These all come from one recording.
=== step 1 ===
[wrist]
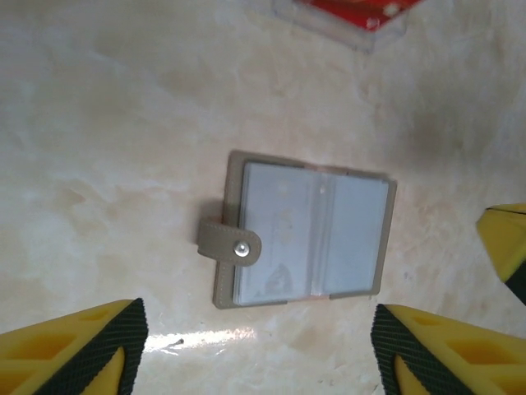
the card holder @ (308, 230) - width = 105 mm
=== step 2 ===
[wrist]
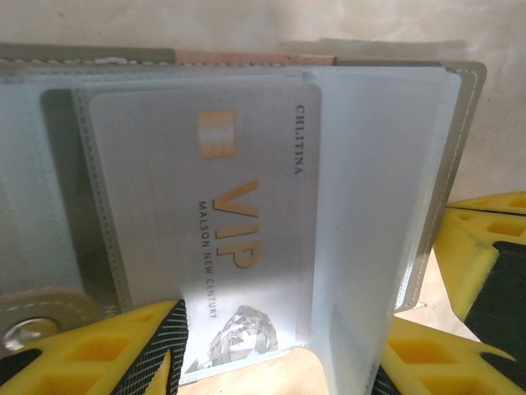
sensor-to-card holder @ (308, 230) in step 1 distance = 240 mm
